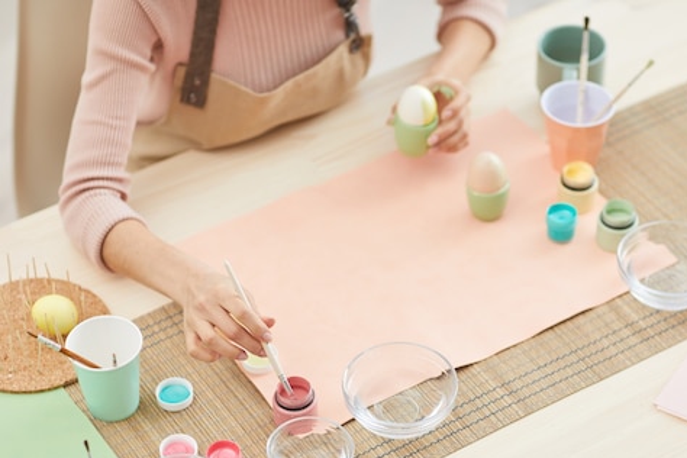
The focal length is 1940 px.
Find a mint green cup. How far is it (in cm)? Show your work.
Position in the image: (110, 374)
Edge pixels: (102, 315), (115, 421)
Size in the image = √((115 − 102)² + (421 − 315)²) = 107 px
Physical size ≈ 9.4 cm
Depth = focal length × physical size ÷ size in the image = 1940 × 9.4 ÷ 107 = 170.4 cm
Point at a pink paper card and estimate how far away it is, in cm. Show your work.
Position in the image: (412, 260)
Edge pixels: (181, 247), (668, 255)
Size in the image = √((668 − 181)² + (255 − 247)²) = 487 px
Physical size ≈ 46.7 cm
Depth = focal length × physical size ÷ size in the image = 1940 × 46.7 ÷ 487 = 186.0 cm
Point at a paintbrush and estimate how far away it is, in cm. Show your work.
Position in the image: (264, 344)
Edge pixels: (225, 261), (290, 392)
Size in the image = √((290 − 225)² + (392 − 261)²) = 146 px
Physical size ≈ 12.8 cm
Depth = focal length × physical size ÷ size in the image = 1940 × 12.8 ÷ 146 = 170.1 cm
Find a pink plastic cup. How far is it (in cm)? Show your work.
Position in the image: (571, 128)
Edge pixels: (573, 160), (577, 83)
Size in the image = √((577 − 573)² + (160 − 83)²) = 77 px
Physical size ≈ 7.7 cm
Depth = focal length × physical size ÷ size in the image = 1940 × 7.7 ÷ 77 = 194.0 cm
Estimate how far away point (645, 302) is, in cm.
181.4
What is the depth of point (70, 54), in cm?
202.6
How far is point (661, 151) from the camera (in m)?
1.974
